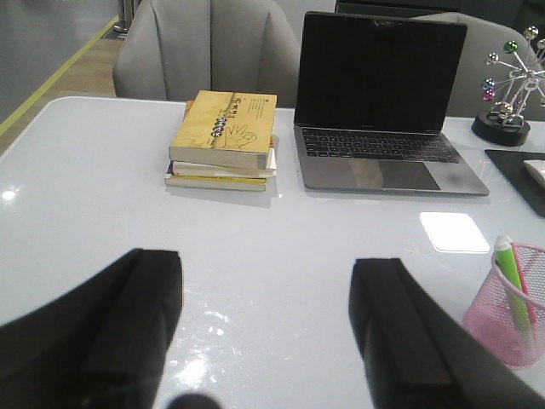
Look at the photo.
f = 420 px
Operator: How far off is the spot at pixel (511, 204) from whoever took this picture?
(A) 31 cm (B) 67 cm
Robot: (B)
Operator: How far off is the spot at pixel (230, 135) from whoever took this picture?
(A) 252 cm (B) 101 cm (C) 160 cm (D) 64 cm
Robot: (D)
Operator: How far off is the spot at pixel (524, 386) from whoever took this picture?
(A) 10 cm (B) 3 cm (C) 4 cm (D) 7 cm
Robot: (D)
Operator: How far off is the spot at pixel (236, 206) from whoever took this picture?
(A) 61 cm (B) 17 cm (C) 32 cm (D) 117 cm
Robot: (A)
Operator: How far off is the spot at pixel (324, 118) from whoever took this picture?
(A) 58 cm (B) 81 cm
Robot: (B)
Operator: How far off is the spot at pixel (2, 118) from whoever took this picture?
(A) 107 cm (B) 224 cm
Robot: (B)
Operator: Please compute the straight-line distance between the spot at pixel (324, 118) and the spot at pixel (236, 206).
(A) 11 cm (B) 30 cm (C) 49 cm (D) 18 cm
Robot: (B)
Operator: Quick sanity check: the spot at pixel (221, 67) more than 200 cm out from the camera?
(A) No (B) Yes
Robot: (A)
